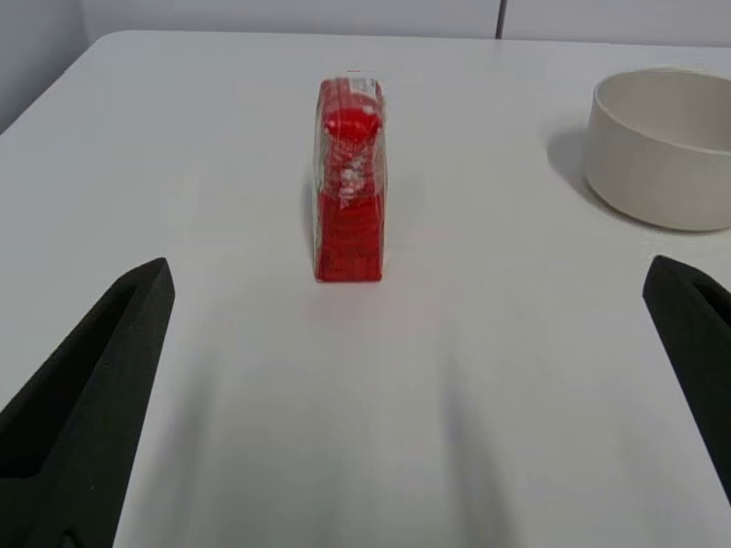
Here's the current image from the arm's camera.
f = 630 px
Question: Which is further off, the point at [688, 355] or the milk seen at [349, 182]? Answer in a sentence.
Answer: Between the point at [688, 355] and the milk seen at [349, 182], the one lying at greater depth is the milk seen at [349, 182].

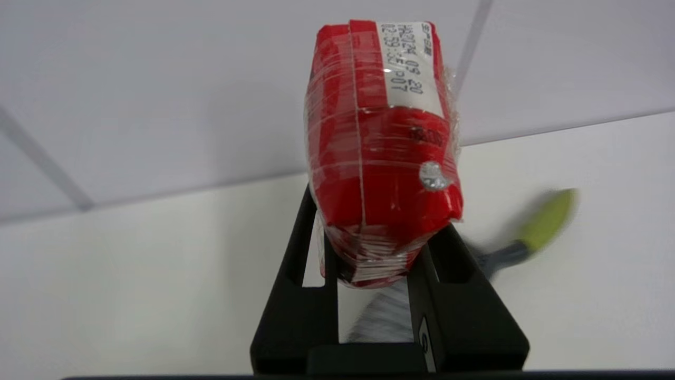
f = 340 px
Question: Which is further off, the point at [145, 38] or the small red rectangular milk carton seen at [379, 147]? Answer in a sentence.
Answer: Between the point at [145, 38] and the small red rectangular milk carton seen at [379, 147], the one lying at greater depth is the point at [145, 38].

